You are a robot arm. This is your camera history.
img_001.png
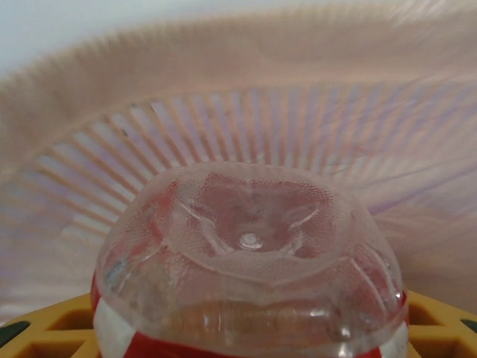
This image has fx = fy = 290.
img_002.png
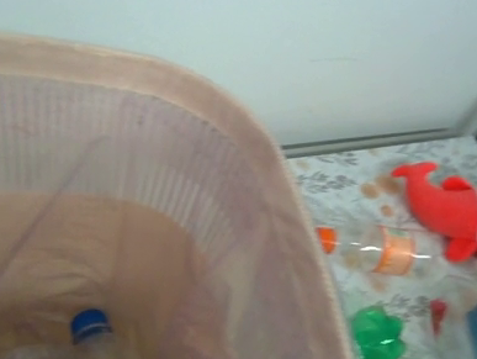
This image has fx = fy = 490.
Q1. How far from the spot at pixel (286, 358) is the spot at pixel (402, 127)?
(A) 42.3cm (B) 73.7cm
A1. B

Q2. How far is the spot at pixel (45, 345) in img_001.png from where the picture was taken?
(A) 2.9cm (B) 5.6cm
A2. B

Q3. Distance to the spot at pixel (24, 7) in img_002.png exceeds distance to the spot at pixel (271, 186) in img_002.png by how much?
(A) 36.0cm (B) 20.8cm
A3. B

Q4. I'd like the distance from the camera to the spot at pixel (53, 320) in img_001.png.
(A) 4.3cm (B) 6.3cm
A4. B

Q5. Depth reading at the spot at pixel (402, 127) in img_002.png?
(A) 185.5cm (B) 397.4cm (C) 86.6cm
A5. C

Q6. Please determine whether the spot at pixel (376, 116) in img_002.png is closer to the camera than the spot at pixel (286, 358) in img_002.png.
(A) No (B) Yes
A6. A

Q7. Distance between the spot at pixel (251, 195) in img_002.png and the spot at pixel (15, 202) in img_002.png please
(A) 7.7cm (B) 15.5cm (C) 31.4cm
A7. B

